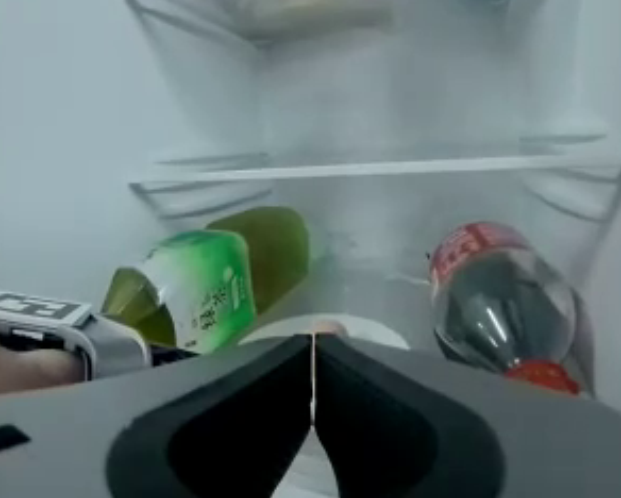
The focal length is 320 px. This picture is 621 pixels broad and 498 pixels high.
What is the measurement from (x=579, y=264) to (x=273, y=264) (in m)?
0.30

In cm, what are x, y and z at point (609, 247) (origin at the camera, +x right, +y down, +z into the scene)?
(20.6, 0.8, 17.7)

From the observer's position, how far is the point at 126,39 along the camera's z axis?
25.0 cm

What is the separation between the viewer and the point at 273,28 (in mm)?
395

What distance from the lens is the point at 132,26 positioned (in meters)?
0.25

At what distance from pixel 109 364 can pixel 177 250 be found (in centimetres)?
14.6

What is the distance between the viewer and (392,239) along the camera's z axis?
48.9 centimetres

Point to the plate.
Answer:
(345, 333)

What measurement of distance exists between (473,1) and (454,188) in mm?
264

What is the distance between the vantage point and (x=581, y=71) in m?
0.18

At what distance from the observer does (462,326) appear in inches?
8.26

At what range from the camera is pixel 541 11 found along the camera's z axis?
0.705ft

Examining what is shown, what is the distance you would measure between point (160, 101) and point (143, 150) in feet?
0.20

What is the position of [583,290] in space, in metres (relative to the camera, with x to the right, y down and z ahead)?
(0.220, 0.042, 0.218)

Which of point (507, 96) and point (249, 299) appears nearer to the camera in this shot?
point (249, 299)

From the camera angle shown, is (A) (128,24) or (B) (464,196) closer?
(A) (128,24)

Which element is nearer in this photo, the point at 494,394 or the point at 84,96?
the point at 494,394

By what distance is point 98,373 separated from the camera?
130 millimetres
